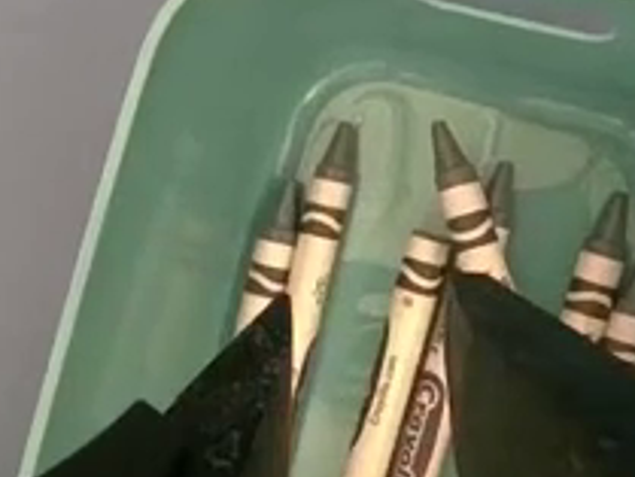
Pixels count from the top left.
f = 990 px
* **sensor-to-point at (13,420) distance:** 0.223 metres
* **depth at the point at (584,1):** 0.146 metres
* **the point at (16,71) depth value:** 0.222 metres
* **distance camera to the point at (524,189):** 0.194 metres
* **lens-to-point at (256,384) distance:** 0.078 metres
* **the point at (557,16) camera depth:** 0.154 metres
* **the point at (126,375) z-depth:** 0.178 metres
